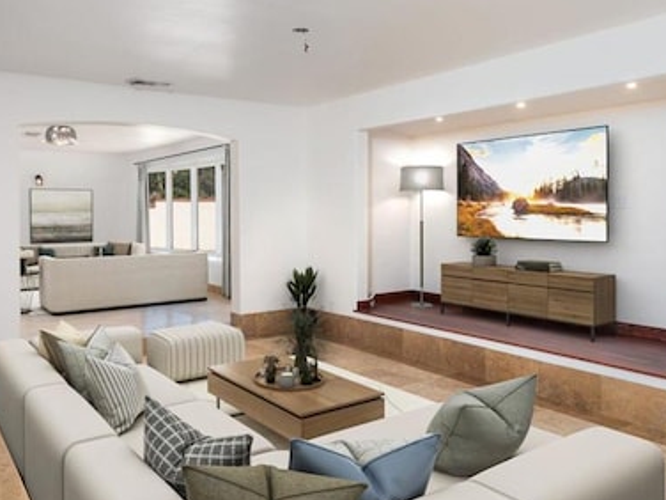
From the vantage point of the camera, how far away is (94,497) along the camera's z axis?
1.78 meters

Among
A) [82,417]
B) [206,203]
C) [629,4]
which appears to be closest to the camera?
[82,417]

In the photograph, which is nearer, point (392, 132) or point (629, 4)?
point (629, 4)

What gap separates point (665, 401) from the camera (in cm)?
407

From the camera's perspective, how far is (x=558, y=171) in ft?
18.2

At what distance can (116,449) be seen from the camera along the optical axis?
80.7 inches

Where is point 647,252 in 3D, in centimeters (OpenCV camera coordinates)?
(268, 1, 526)

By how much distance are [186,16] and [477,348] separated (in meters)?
3.54

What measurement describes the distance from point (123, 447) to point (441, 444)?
1184mm

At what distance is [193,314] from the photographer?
25.4 feet

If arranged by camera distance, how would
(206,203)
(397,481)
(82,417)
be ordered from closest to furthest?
1. (397,481)
2. (82,417)
3. (206,203)

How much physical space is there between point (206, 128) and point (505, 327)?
370cm

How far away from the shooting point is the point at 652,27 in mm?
3942

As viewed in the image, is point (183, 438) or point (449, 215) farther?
point (449, 215)

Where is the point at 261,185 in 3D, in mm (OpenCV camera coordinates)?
(-848, -764, 6797)

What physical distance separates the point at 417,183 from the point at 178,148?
218 inches

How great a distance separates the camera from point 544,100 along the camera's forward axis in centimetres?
474

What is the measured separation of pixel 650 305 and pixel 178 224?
26.4 feet

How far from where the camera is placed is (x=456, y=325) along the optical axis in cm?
578

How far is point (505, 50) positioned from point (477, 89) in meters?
0.49

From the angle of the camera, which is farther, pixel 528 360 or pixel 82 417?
pixel 528 360

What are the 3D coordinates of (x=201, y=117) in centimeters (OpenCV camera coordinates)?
(-146, -146, 629)

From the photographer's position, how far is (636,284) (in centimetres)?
535
